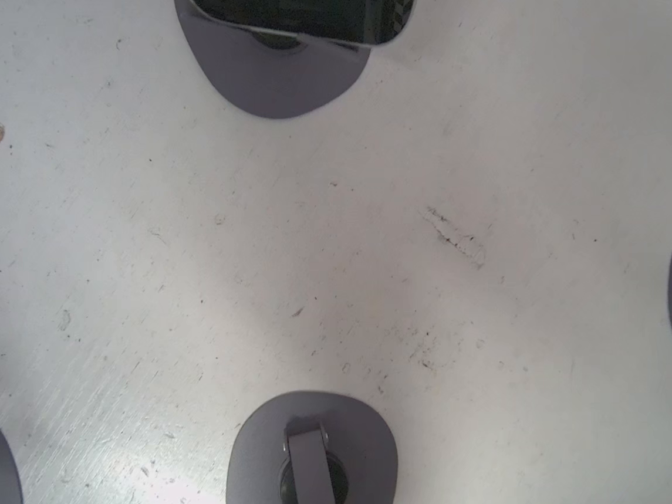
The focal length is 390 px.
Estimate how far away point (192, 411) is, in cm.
18.2
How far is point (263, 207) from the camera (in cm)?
18.1
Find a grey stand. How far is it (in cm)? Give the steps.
Position in the image: (276, 83)
Edges: (181, 28), (340, 94)
Size in the image = sqrt((340 - 181)^2 + (94 - 28)^2) = 172 px
Real size: about 7.3 cm
Distance from the camera = focal length * real size / size in the image = 390 * 7.3 / 172 = 16.6 cm
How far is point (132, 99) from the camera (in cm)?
16.9
